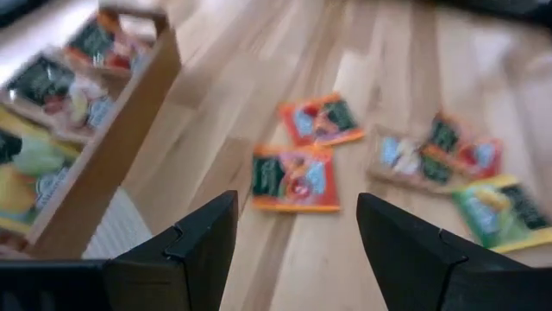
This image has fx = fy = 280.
On which side, left or right, of the fingers is the wooden tray @ [58, 237]?
Left
What's the forward offset of the wooden tray @ [58, 237] from the fingertips along the tool axis? Roughly is fine.
5 centimetres
Report the distance the orange-red tea packet @ [294, 181] lies ahead of the fingertips along the gripper's heading. Roughly is fine.
13 centimetres
